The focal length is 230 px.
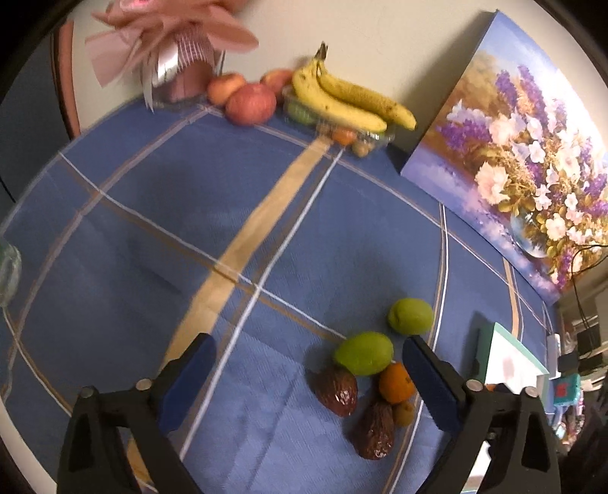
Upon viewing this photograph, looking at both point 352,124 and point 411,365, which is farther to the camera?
point 352,124

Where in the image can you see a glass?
(8, 274)

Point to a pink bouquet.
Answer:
(179, 42)

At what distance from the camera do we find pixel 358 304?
0.220 metres

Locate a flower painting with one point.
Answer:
[524,160]

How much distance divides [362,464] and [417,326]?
0.143m

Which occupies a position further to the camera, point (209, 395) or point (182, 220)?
point (182, 220)

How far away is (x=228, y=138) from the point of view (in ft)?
0.904

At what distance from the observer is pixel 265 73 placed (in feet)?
1.095

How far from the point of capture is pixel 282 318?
0.195 metres

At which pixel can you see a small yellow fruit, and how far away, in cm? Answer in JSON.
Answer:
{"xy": [404, 413], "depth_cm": 16.6}

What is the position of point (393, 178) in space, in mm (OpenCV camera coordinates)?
(137, -141, 334)

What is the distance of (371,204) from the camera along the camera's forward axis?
0.287 m

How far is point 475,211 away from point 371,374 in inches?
13.83

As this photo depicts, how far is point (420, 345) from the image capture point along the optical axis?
9.2cm

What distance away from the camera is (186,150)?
247mm

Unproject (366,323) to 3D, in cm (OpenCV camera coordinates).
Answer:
(5.7, 5.4, 21.4)

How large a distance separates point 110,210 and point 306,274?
231 millimetres

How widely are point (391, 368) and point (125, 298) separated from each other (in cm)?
24.2

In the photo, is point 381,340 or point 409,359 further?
point 381,340

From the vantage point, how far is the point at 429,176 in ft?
1.084
